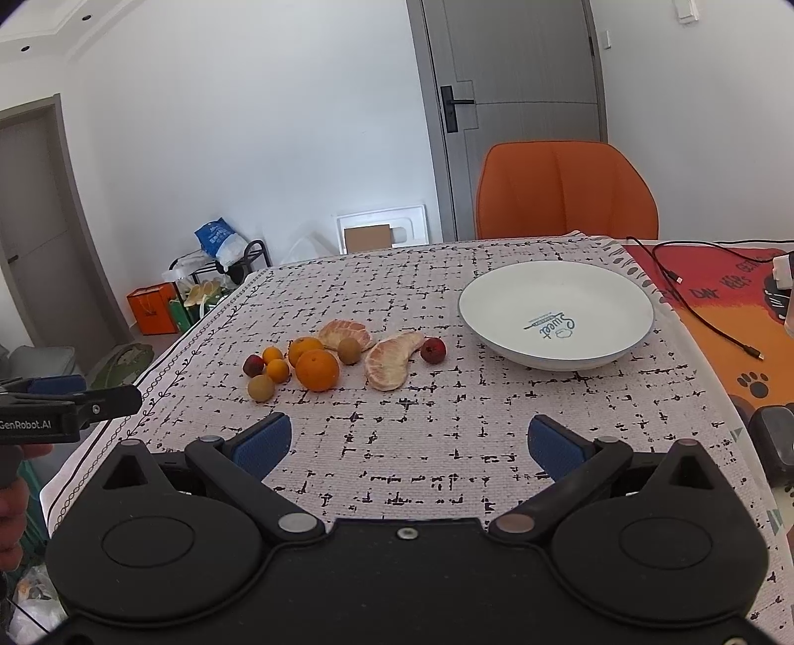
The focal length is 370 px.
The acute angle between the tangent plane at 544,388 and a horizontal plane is 0°.
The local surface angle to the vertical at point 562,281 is 49°.
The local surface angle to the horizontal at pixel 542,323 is 0°.
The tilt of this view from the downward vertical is 60°.
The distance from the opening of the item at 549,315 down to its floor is 3.4 centimeters.
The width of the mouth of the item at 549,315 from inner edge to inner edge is 18.3 centimeters.
